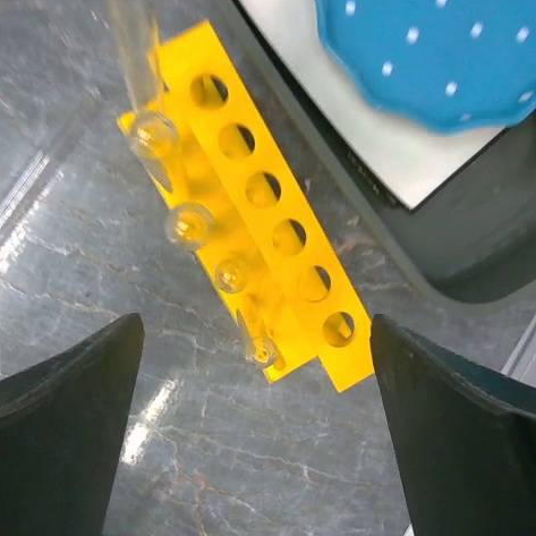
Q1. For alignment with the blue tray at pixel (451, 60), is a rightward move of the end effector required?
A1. yes

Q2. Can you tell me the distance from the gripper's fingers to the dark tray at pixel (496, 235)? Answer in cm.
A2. Around 30.1 cm to the dark tray at pixel (496, 235).

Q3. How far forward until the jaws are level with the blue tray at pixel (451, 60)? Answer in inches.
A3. About 8.8 in.

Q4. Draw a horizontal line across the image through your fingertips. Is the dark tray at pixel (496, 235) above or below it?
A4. The dark tray at pixel (496, 235) appears above the fingertips in the image.

